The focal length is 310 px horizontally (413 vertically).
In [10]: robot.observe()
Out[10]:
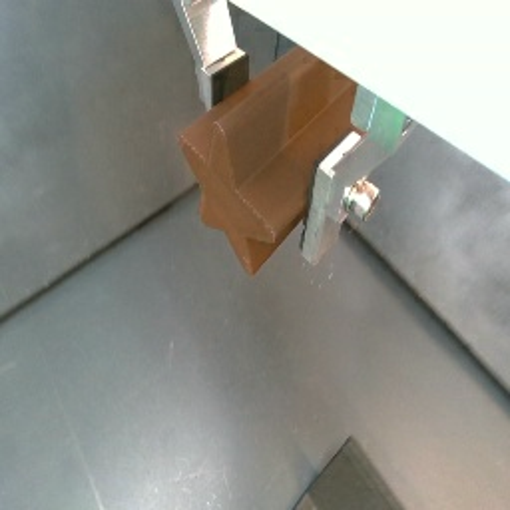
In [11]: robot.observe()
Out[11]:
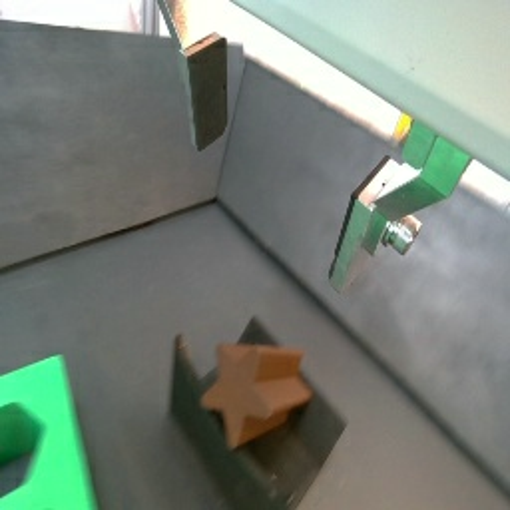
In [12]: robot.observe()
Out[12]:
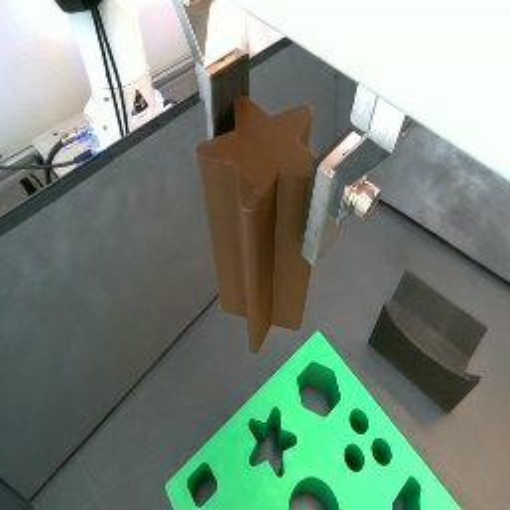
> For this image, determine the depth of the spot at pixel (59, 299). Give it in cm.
37.6
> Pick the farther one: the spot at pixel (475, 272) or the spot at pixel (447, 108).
spot at pixel (475, 272)
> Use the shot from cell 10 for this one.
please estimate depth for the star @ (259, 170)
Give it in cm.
12.0
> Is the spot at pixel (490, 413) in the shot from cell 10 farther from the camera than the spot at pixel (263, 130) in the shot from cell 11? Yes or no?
No
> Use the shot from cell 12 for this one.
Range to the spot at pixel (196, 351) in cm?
45.7
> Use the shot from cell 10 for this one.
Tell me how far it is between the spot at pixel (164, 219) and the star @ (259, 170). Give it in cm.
18.5
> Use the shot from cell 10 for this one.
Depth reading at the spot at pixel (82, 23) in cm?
23.6
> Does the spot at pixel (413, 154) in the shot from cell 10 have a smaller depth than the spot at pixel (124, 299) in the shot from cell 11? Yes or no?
Yes
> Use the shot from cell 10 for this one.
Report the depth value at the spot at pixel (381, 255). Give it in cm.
27.1
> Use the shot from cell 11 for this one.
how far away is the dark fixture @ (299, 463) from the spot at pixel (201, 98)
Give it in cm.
24.2
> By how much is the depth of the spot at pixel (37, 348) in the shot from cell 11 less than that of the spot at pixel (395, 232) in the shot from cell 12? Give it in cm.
28.1
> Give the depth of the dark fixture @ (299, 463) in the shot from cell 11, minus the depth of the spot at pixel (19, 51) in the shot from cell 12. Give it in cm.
-39.8
